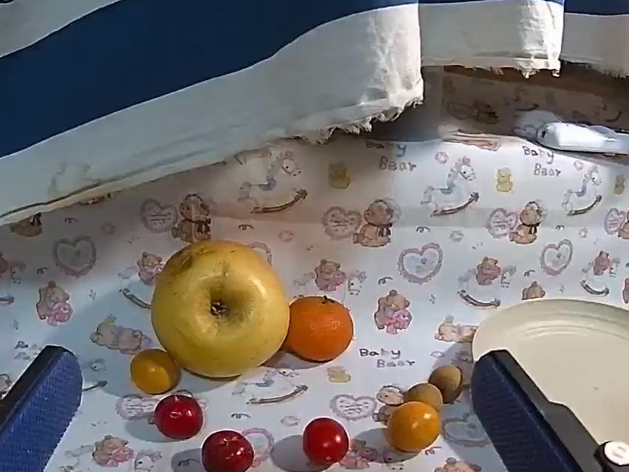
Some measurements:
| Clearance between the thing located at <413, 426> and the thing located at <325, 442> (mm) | 22 mm |
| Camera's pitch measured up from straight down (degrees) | 71° |
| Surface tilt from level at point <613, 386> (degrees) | 2° |
